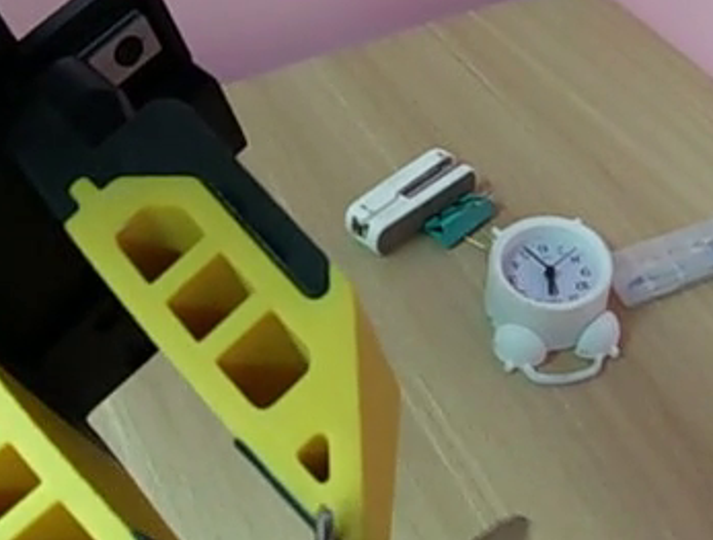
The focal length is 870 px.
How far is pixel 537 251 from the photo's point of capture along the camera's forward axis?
0.59 metres

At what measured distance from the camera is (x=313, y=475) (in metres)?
0.11

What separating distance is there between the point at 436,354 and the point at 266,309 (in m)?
0.46

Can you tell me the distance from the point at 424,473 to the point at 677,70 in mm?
489

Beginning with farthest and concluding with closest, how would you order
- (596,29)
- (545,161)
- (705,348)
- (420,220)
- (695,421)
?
(596,29), (545,161), (420,220), (705,348), (695,421)

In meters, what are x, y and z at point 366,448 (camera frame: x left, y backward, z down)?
(-0.002, -0.115, 0.024)

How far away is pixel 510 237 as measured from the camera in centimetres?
58.6

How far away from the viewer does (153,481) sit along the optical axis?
0.52 meters

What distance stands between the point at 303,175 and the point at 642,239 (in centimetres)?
27.6

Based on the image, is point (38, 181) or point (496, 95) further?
point (496, 95)

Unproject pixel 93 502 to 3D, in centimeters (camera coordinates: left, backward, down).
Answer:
(3.5, -10.9, 3.2)

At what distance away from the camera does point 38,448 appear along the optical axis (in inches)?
4.41

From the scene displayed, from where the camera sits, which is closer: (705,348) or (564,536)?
(564,536)

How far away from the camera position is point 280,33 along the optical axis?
0.87 metres

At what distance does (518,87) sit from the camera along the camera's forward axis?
77.4cm

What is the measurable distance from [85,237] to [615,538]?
0.43 meters

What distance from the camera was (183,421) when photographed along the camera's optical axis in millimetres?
546
